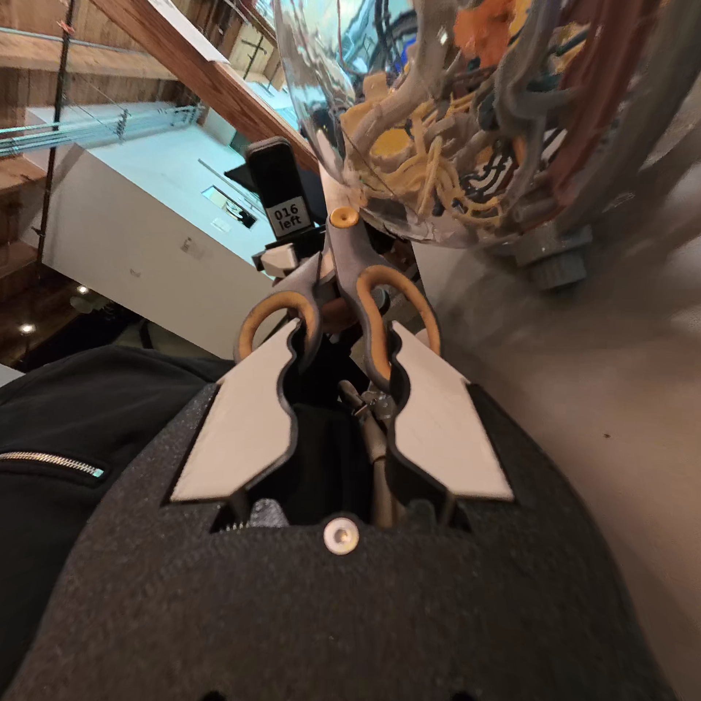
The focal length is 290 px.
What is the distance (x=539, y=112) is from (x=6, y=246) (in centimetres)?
563.7

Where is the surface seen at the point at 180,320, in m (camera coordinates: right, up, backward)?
(-2.599, 0.456, -4.508)

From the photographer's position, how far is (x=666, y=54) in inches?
2.59

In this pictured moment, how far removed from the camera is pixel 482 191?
10.8 centimetres

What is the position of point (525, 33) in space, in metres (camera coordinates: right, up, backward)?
(0.043, 0.077, -0.072)

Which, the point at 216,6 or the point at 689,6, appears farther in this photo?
the point at 216,6

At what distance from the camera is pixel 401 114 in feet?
0.324

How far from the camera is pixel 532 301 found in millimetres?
163

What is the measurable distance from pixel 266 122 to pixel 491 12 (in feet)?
6.347

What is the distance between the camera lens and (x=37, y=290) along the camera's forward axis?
13.882 ft

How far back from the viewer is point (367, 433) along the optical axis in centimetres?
29.7

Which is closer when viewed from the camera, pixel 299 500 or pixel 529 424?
pixel 529 424

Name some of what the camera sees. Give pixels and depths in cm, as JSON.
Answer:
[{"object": "black jacket", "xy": [76, 417], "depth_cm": 27.6}]

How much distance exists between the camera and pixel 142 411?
0.296m

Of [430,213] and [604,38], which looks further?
[430,213]

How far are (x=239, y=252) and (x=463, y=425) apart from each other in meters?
4.572

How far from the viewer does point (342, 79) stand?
10.1 centimetres

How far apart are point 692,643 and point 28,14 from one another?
4803 mm
